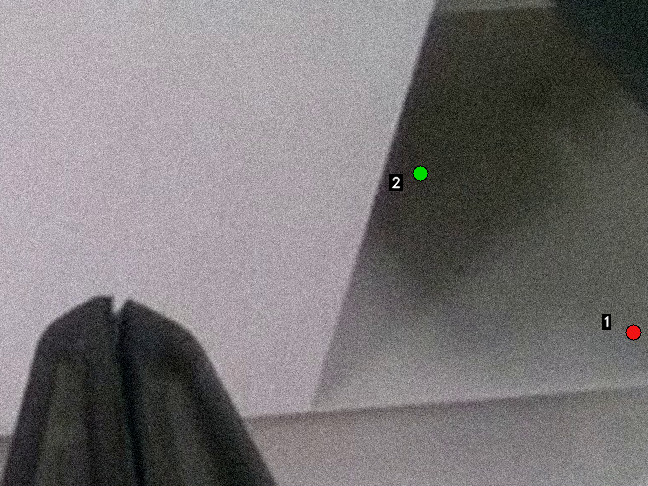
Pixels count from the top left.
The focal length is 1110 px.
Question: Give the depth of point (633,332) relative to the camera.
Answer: 68.0 centimetres from the camera.

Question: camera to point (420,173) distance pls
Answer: That's 74.3 centimetres.

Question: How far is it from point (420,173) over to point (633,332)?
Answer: 15.9 centimetres or so.

